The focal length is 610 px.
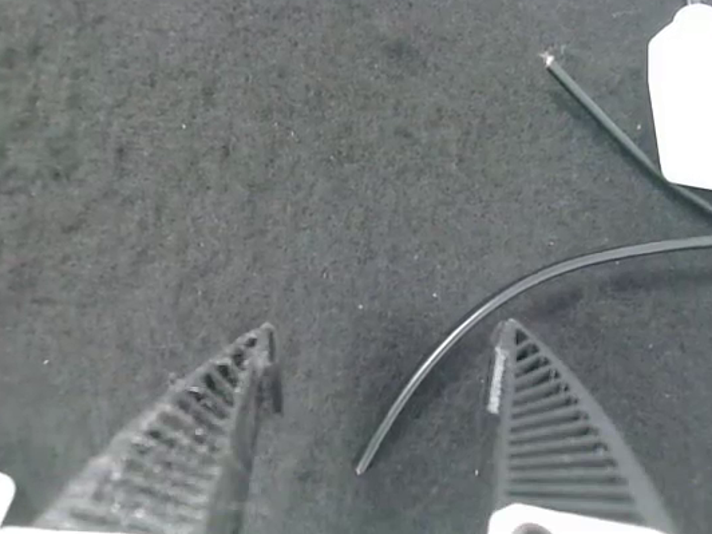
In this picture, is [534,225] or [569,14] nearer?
[534,225]

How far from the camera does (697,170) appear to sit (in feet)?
0.576

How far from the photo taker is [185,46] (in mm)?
183

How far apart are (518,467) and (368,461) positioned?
0.223ft

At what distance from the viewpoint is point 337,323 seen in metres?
0.164

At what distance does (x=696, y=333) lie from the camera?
0.169m

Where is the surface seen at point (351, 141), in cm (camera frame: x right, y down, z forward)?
(-0.1, -3.7, 17.8)

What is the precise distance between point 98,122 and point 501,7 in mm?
128

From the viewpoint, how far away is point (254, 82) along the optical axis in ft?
0.594

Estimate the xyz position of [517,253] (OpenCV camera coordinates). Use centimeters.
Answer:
(4.5, -0.4, 17.2)

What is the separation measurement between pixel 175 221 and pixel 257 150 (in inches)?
1.22

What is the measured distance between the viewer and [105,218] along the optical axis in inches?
6.59

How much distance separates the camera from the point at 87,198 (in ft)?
0.553

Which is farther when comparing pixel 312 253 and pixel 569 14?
pixel 569 14

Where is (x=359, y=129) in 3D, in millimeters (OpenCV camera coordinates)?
(1, -41, 179)

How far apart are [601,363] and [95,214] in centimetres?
14.4

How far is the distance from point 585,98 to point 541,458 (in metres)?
0.127

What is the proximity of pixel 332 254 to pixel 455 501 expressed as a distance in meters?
0.071

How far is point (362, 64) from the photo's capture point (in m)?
0.185

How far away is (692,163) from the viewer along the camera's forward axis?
6.93 inches

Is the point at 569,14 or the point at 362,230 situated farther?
the point at 569,14
